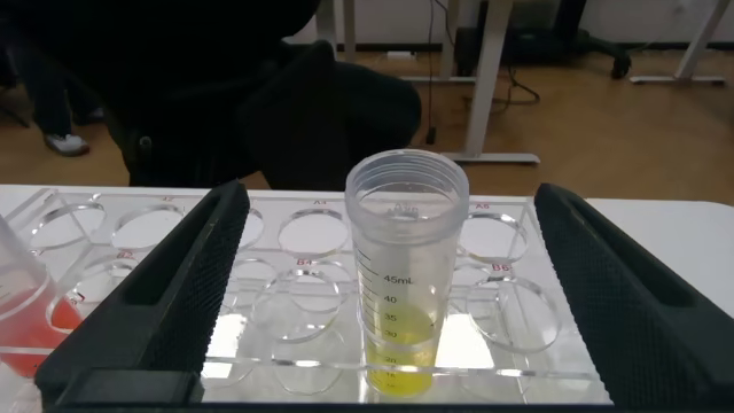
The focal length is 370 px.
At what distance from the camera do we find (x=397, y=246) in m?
0.089

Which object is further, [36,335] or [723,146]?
[723,146]

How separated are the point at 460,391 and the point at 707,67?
333.1 centimetres

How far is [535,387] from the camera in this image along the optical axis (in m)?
0.171

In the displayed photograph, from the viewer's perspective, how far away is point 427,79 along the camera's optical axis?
2389 mm

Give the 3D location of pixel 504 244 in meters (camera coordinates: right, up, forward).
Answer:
(0.091, -0.023, 0.243)

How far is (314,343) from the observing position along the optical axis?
186mm

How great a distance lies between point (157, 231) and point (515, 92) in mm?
2293

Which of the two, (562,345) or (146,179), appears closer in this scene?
(562,345)

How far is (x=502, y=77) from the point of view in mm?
2389

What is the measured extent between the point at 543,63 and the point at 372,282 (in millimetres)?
2927

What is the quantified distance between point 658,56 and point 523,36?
106.2 centimetres

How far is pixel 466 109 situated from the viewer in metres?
2.045

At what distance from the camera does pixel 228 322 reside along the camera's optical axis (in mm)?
196

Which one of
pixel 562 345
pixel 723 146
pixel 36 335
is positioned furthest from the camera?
pixel 723 146

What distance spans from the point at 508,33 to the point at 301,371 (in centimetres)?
278.7

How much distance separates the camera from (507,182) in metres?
1.492

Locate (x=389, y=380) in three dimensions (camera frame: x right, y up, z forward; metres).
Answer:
(0.009, -0.061, 0.134)

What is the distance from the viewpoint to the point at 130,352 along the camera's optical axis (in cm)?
7.7

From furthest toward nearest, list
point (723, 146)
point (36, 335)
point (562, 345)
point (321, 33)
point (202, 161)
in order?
point (723, 146), point (321, 33), point (202, 161), point (562, 345), point (36, 335)

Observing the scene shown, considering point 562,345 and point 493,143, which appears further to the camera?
point 493,143

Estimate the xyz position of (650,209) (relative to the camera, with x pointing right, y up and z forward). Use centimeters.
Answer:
(20.9, 0.1, 26.9)

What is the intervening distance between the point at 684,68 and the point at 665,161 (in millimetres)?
1024
